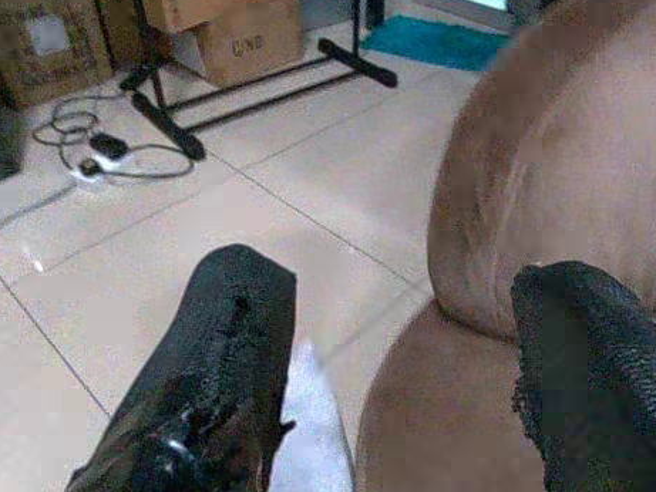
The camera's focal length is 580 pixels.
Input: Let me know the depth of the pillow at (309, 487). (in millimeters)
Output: 472 millimeters
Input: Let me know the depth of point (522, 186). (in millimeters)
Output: 435 millimeters
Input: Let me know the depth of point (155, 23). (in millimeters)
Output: 1495 millimeters
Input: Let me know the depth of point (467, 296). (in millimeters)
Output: 486 millimeters
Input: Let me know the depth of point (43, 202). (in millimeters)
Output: 1296 millimeters
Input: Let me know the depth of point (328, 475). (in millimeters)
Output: 480 millimeters
